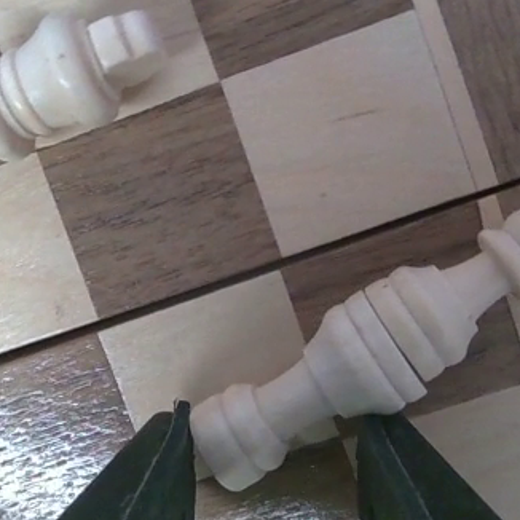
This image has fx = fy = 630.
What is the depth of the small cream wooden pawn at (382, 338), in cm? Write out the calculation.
Actual span ≈ 1.6 cm
Endpoints: (356, 294), (417, 398)
Span in the image = √((417 − 356)² + (398 − 294)²) = 121 px
Distance = focal length × actual span ÷ span in the image = 630 × 1.6 ÷ 121 = 8.3 cm
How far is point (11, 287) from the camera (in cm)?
9.9
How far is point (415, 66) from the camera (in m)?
0.092
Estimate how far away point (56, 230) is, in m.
0.098
